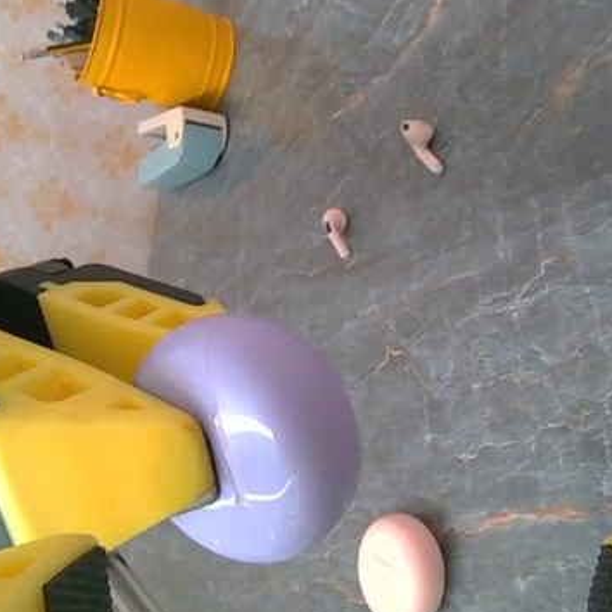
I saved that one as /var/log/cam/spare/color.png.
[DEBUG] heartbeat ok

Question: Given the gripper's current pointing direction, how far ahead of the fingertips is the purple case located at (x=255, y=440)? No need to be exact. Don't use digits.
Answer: Three centimetres

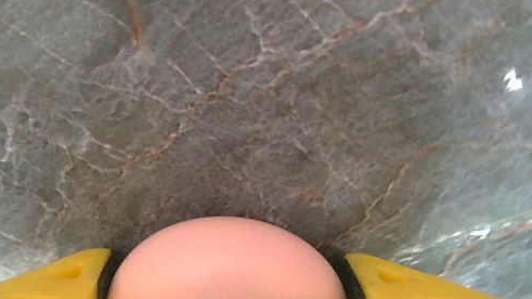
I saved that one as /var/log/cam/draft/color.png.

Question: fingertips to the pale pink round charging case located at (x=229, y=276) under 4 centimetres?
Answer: Yes

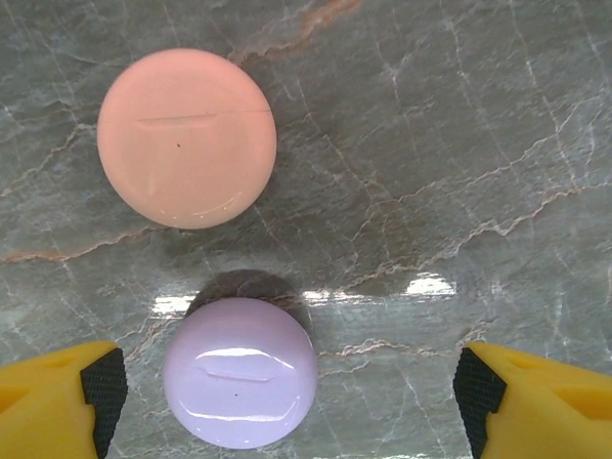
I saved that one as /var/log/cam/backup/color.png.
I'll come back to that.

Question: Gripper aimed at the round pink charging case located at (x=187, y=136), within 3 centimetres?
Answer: No

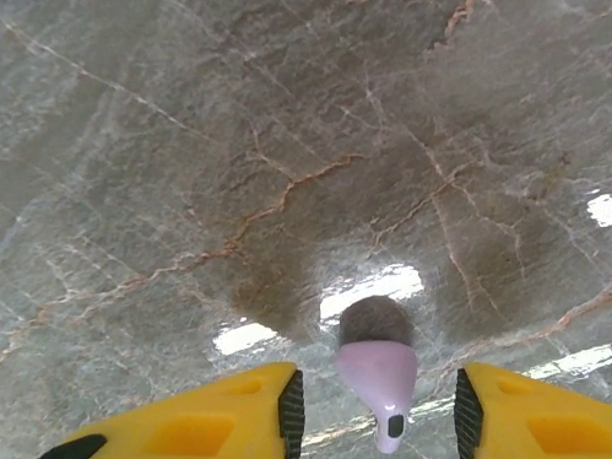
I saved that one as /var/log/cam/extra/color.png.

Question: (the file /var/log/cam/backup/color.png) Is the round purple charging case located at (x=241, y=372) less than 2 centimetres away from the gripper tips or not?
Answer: No

